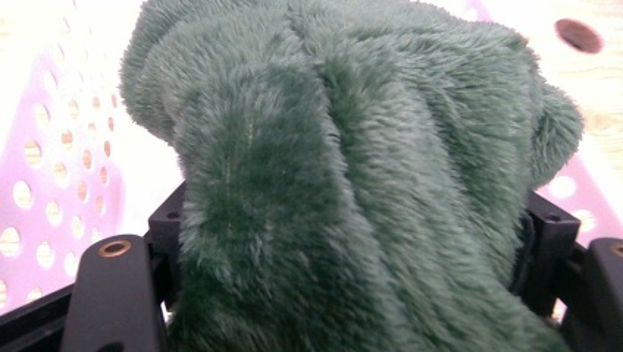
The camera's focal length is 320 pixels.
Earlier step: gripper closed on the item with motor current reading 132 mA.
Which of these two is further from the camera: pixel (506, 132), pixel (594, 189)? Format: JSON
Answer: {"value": "pixel (594, 189)"}
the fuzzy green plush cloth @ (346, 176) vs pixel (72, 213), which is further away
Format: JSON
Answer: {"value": "pixel (72, 213)"}
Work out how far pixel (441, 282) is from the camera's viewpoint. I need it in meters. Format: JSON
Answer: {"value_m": 0.060}
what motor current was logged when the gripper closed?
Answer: The motor current was 132 mA.
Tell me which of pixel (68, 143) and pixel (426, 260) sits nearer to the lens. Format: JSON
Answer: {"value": "pixel (426, 260)"}
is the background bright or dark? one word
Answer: Bright
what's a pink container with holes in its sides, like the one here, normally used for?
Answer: It's normally used for holding and carrying loose items.
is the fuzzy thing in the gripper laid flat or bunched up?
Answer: bunched up
